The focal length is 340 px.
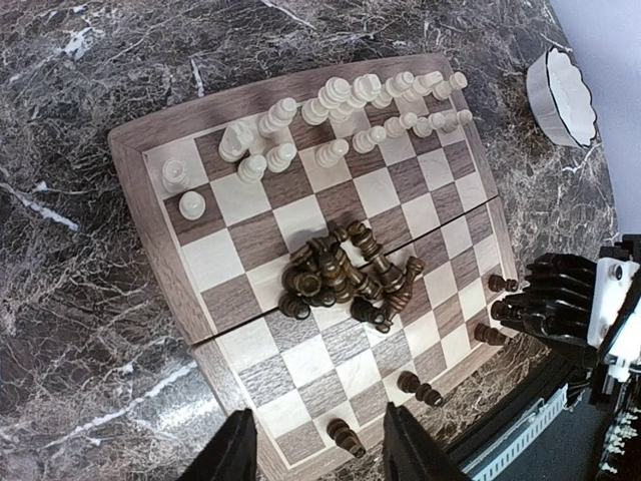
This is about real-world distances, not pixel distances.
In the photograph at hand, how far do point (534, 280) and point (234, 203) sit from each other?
168 mm

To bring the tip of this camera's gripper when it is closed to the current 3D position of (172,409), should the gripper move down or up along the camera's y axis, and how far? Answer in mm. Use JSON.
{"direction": "down", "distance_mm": 67}

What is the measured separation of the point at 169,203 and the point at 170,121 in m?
0.052

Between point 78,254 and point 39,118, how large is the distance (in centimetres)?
10.4

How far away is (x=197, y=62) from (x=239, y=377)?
0.730 feet

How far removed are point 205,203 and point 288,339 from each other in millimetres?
101

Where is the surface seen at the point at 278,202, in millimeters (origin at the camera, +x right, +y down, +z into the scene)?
(-21, -25, 217)

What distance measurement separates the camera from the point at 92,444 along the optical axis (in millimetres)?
191

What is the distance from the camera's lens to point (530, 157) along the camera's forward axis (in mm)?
348

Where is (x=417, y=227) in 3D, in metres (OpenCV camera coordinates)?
(0.080, -0.010, 0.254)

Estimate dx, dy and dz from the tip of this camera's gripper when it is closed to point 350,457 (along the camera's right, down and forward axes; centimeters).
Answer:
(2.8, 11.8, 14.4)

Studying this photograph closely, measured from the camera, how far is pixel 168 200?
193mm

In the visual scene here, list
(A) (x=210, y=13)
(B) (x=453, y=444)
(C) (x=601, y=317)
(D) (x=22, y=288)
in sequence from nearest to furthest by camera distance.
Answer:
(C) (x=601, y=317) → (D) (x=22, y=288) → (A) (x=210, y=13) → (B) (x=453, y=444)

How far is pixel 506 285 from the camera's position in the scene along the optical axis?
26.7cm

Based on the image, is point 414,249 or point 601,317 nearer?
point 601,317

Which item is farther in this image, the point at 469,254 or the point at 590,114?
the point at 590,114

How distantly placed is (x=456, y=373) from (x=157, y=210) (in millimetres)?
271

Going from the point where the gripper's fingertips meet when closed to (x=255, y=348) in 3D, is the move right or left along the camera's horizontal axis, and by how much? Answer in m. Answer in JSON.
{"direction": "left", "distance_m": 0.038}

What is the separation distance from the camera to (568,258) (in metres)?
0.111

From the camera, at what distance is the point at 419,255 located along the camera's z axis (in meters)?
0.254

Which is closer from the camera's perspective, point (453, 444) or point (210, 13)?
point (210, 13)

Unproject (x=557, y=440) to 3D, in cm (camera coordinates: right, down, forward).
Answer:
(39.8, 32.2, 39.3)

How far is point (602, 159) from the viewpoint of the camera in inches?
17.21

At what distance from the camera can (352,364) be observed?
235mm

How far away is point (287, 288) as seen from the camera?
8.23 inches

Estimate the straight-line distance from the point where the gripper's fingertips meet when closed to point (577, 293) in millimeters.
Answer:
109

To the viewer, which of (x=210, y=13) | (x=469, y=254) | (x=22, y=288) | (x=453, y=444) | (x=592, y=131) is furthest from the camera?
(x=592, y=131)
